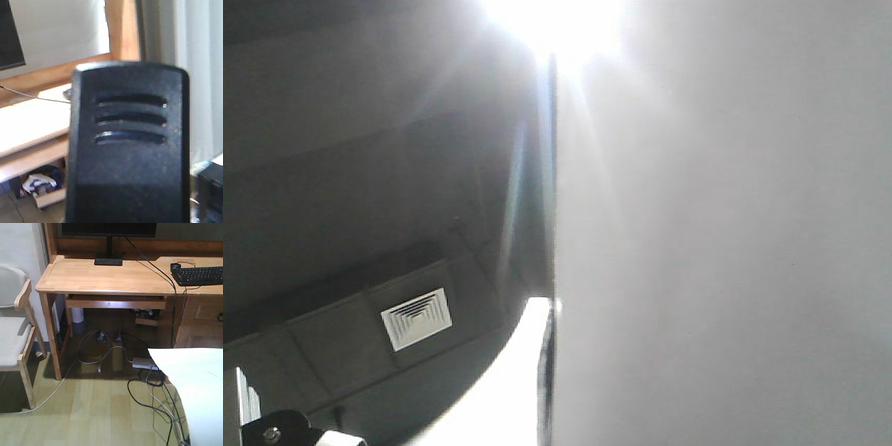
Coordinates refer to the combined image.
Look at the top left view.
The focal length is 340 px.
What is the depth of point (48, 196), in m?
1.907
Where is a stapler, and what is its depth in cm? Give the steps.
Position in the image: (126, 194)
Edges: (66, 197), (188, 197)
Size in the image = 188 - 66 = 122 px
Actual size: about 3.5 cm
Distance = focal length * actual size / size in the image = 340 * 3.5 / 122 = 9.8 cm
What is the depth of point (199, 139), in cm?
203.2
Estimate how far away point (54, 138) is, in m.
1.136
